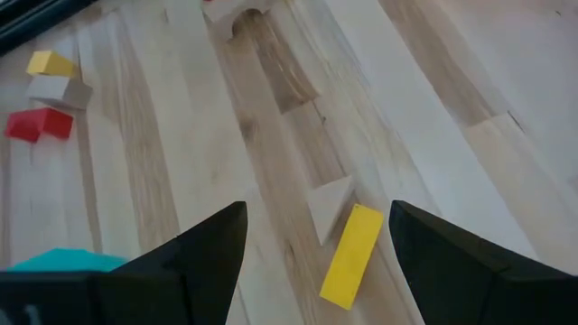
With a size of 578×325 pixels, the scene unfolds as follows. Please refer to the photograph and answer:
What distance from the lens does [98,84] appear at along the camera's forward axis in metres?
0.366

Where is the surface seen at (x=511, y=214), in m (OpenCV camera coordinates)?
(0.160, 0.036, 0.213)

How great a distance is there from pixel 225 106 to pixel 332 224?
16.8 cm

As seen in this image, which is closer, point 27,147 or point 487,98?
point 487,98

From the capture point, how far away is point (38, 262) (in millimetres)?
231

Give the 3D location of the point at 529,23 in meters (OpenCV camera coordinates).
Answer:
(0.201, -0.119, 0.246)

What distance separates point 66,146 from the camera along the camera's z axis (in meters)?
0.350

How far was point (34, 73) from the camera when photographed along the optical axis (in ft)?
1.187

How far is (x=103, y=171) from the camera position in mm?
325

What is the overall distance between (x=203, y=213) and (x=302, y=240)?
9.9 centimetres

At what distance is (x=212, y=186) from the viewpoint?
0.930 feet

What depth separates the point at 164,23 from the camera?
14.31 inches

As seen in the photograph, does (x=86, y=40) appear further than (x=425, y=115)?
Yes

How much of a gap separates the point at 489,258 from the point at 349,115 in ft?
0.700

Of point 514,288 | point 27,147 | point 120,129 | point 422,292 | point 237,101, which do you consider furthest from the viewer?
point 27,147

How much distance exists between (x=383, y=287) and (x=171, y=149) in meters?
0.241

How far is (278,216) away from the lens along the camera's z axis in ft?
0.848
